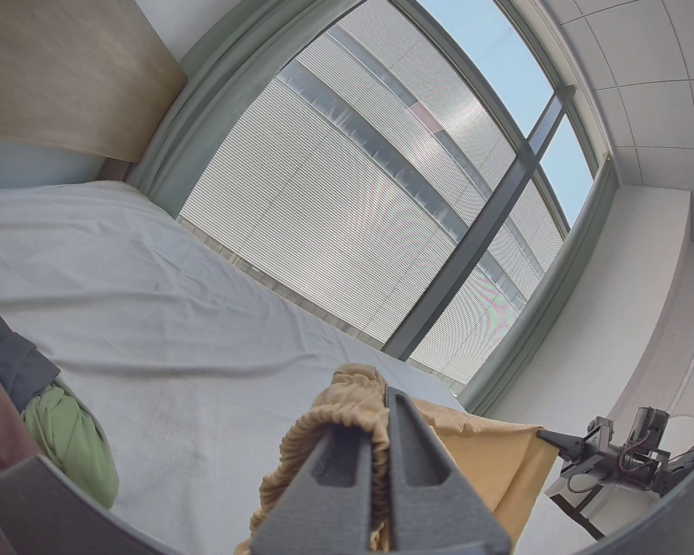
(1) Looking at this photo, what's the depth of pixel x=396, y=109? Use m.
Solution: About 1.11 m.
(2) What's the distance from my viewpoint to pixel x=521, y=129? Use m.
Solution: About 1.35 m.
(3) I'd like to know the distance between pixel x=579, y=191 and pixel x=462, y=201. Use m.
Solution: About 1.50 m.
(4) What distance is pixel x=521, y=189 from the camera at? Use m.
Solution: About 1.32 m.
(5) which one closer to camera, pixel x=320, y=107 or pixel x=579, y=191?
Solution: Pixel x=320, y=107.
(6) what is distance of pixel x=351, y=90 to the camera
Use m.
Solution: About 1.03 m.
(7) What is the distance between the camera and pixel x=462, y=201? Use m.
Solution: About 1.38 m.
(8) Tell me the distance between pixel x=521, y=189 and pixel x=521, y=129. Use m.
Solution: About 0.52 m.
